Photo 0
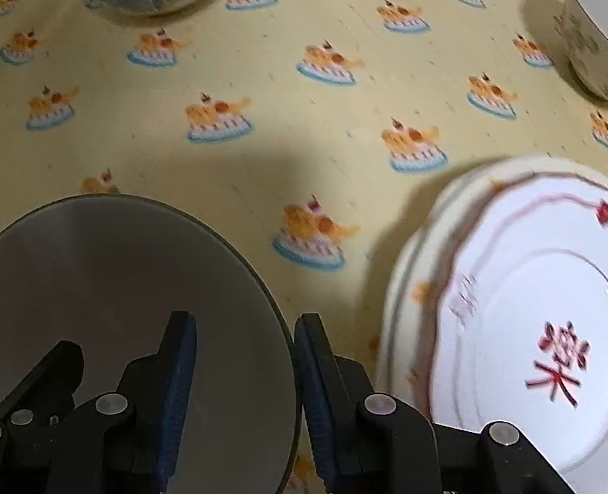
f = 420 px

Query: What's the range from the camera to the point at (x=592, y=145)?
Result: 9.9 inches
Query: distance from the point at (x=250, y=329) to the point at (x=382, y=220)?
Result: 4.7 inches
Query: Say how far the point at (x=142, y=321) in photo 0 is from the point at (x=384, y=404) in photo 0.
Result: 3.8 inches
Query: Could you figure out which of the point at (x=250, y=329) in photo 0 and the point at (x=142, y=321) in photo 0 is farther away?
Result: the point at (x=142, y=321) in photo 0
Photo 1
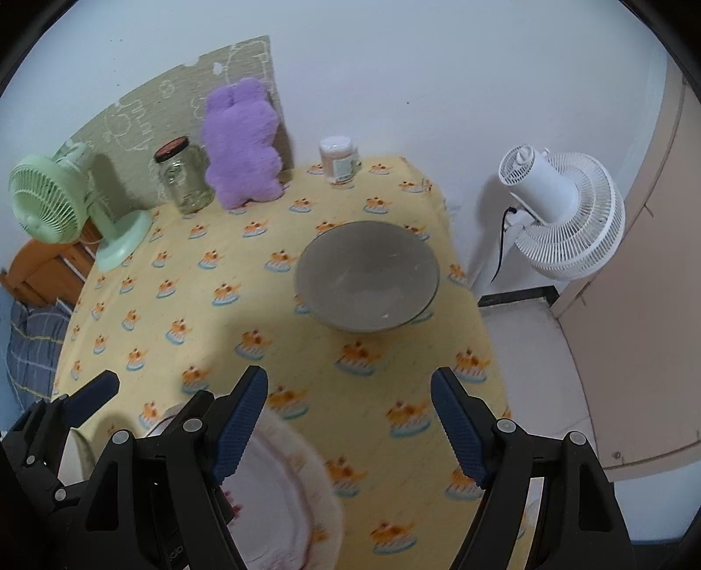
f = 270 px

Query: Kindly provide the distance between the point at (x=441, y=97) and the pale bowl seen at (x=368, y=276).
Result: 15.9 inches
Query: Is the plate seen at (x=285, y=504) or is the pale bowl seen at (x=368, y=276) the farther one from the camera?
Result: the pale bowl
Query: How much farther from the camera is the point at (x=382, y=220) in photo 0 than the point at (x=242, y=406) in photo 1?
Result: 5.2 inches
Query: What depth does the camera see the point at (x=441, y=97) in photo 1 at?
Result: 14.9 inches
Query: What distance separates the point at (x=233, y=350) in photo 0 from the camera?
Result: 4.9 inches
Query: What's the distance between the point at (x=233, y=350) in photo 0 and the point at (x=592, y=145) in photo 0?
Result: 11.6 inches
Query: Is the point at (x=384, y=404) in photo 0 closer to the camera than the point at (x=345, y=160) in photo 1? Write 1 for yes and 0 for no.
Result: 1
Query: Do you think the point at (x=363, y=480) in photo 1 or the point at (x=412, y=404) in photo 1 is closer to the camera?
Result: the point at (x=363, y=480) in photo 1
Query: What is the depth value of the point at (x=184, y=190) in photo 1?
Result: 15.3 inches
